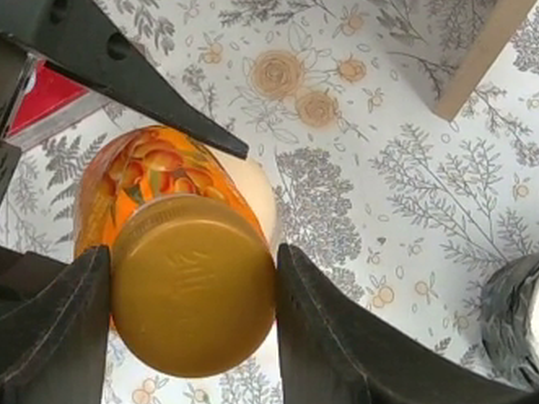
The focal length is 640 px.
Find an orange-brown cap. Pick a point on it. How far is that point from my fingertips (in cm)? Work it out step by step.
Where the fingertips would meet: pixel (194, 260), depth ≈ 14.9 cm
Orange-brown cap: pixel (194, 272), depth ≈ 14.0 cm
Forward = object depth - fingertip depth = 14.0 - 14.9 = -0.9 cm
Right of the fingertips ≈ 0.0 cm
Down from the fingertips ≈ 0.2 cm
Straight-line distance = √(forward² + right² + down²) = √((-0.9)² + 0.0² + 0.2²) = 0.9 cm
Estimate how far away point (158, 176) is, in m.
0.182
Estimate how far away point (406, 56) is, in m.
0.471
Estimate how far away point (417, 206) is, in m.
0.446
